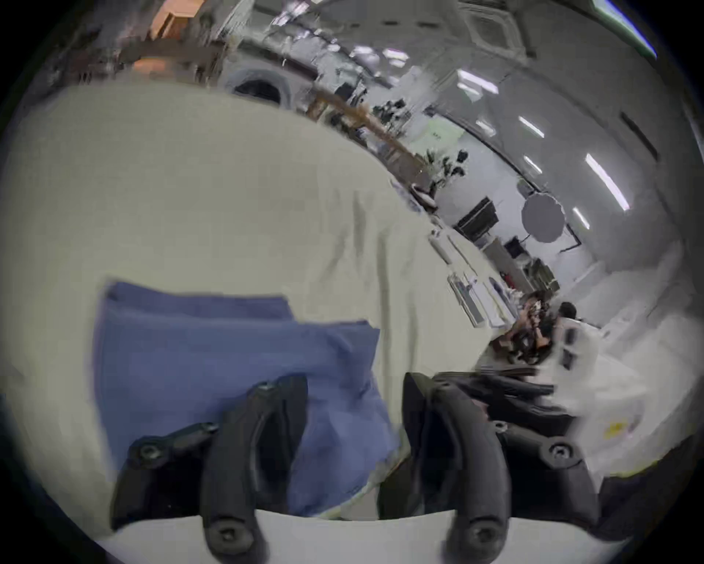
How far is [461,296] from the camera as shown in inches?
19.49

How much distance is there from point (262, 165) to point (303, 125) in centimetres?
59.2

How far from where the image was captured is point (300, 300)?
0.711ft

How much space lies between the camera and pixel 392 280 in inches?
13.81

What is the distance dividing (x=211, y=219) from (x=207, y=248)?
45mm

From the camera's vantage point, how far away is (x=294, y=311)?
205mm

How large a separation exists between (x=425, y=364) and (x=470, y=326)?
0.821 ft

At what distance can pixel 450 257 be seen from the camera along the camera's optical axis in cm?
60.0

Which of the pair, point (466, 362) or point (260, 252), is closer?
point (260, 252)

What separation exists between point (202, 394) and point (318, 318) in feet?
0.451

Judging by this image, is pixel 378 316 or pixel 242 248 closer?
pixel 242 248

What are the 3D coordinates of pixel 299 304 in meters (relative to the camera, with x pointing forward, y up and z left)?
(0.214, -0.023, 0.055)

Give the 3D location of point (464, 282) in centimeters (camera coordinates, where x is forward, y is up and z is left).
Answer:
(58.1, 0.0, -34.2)

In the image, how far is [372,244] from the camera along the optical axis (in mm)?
386

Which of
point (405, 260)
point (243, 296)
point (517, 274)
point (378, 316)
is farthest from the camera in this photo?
point (517, 274)

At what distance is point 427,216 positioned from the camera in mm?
908

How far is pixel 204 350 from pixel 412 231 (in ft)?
1.895

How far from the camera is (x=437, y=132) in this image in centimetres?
406.6

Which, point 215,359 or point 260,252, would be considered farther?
point 260,252

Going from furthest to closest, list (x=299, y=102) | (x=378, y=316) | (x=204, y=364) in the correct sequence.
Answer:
(x=299, y=102) > (x=378, y=316) > (x=204, y=364)

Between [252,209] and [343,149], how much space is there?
0.710m

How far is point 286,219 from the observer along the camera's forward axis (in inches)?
10.97

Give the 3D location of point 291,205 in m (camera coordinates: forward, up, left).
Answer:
(0.306, 0.122, 0.096)
